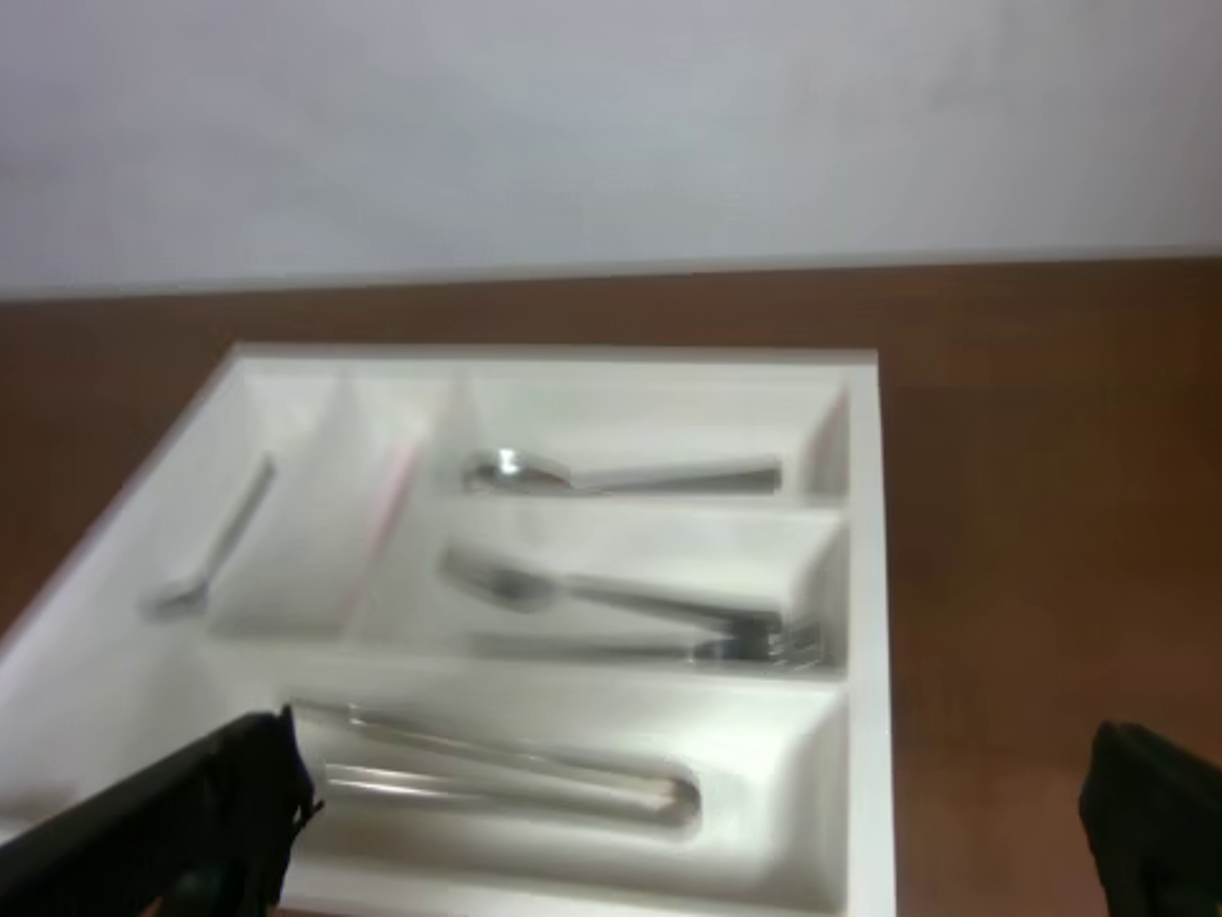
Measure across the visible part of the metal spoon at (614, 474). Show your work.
Actual size ≈ 19.1 cm
Opposite edges: (464, 470), (780, 480)
Size in the image = sqrt((780 - 464)^2 + (480 - 470)^2) = 316 px
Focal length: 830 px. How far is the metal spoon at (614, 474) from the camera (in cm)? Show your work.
Depth = focal length * actual size / size in the image = 830 * 19.1 / 316 = 50.2 cm
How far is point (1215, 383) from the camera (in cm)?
54.0
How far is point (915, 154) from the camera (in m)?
0.611
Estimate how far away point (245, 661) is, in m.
0.405
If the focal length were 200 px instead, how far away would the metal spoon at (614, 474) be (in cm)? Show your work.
Depth = focal length * actual size / size in the image = 200 * 19.1 / 316 = 12.1 cm
